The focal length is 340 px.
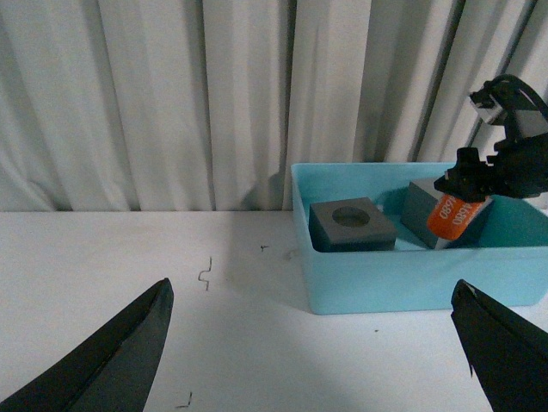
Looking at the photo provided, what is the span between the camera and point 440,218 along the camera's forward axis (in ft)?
1.288

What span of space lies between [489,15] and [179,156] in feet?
1.603

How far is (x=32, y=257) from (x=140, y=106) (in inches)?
11.11

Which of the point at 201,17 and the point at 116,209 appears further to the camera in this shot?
the point at 116,209

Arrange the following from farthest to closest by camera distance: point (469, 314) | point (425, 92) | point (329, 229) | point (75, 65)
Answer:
point (425, 92) → point (75, 65) → point (329, 229) → point (469, 314)

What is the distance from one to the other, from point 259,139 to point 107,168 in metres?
0.260

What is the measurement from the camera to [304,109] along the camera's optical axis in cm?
51.4

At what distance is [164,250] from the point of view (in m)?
0.534

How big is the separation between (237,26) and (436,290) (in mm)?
416

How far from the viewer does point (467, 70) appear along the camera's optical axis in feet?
1.638

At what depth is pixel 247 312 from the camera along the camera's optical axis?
430 millimetres

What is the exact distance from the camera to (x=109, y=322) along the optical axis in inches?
3.09

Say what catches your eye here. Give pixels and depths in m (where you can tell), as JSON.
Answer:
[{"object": "box", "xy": [403, 278]}, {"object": "recessed gray block", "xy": [352, 225], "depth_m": 0.463}, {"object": "orange cylinder", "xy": [454, 215], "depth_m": 0.374}]

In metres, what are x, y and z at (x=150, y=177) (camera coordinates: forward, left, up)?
(0.585, 0.210, 0.048)

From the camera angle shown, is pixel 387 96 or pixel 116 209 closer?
pixel 387 96

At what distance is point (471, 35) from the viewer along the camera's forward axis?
1.559 feet

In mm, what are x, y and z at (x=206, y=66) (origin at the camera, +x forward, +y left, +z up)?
(488, 95, 197)

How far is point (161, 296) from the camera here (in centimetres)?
9.1
